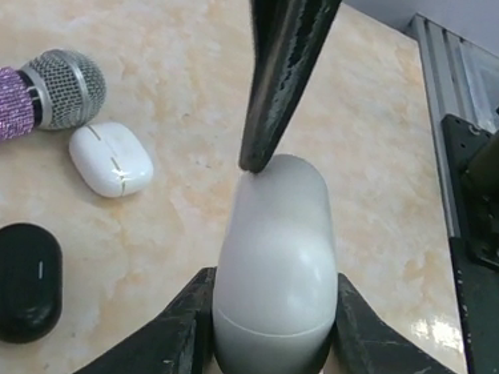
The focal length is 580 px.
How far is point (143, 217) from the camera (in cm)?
37.2
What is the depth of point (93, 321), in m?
0.31
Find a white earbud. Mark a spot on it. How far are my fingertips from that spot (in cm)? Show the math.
Where the fingertips would meet: at (270, 288), depth ≈ 14.9 cm
White earbud: at (278, 276), depth ≈ 10.7 cm
Ahead = object depth - fingertip depth = 10.7 - 14.9 = -4.2 cm
Right of the fingertips ≈ 0.2 cm
Down from the fingertips ≈ -0.8 cm
Total distance = √(ahead² + right² + down²) = √((-4.2)² + 0.2² + (-0.8)²) = 4.3 cm
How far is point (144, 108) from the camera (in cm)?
43.4
